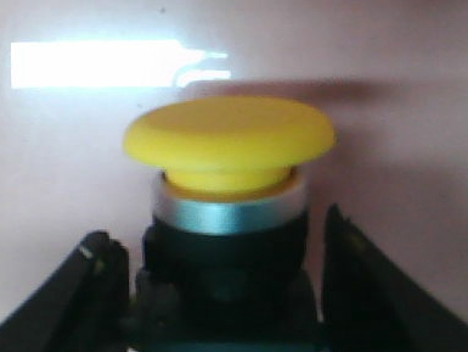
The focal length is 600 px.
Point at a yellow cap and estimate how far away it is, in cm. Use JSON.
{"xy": [241, 144], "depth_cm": 10.0}
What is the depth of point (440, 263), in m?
0.154
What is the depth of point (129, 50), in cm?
15.0
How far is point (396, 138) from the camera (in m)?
0.149
